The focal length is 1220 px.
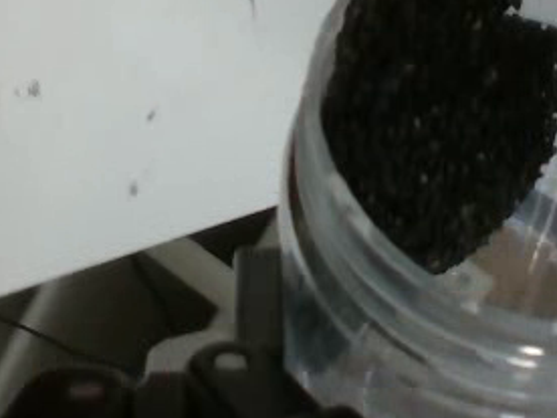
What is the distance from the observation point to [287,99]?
2.149 ft

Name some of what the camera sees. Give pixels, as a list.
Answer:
- granules (447,101)
- jar (529,283)

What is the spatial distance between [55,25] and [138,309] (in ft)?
3.637

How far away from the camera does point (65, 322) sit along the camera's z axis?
1.412 meters

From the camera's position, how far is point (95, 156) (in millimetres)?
508

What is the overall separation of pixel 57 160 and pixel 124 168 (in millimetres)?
58

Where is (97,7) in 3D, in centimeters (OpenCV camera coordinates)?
(-6.5, -7.3, 43.8)

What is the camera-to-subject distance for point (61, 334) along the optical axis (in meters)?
1.423

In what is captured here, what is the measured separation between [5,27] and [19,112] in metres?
0.046

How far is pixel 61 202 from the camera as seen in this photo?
0.508 m

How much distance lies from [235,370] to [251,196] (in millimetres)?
562

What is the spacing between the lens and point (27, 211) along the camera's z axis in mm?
487

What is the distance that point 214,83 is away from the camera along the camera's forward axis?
0.563 m

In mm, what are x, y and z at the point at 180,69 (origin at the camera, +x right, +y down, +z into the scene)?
(-42, -60, 525)

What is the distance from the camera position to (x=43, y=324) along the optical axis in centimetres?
139.0
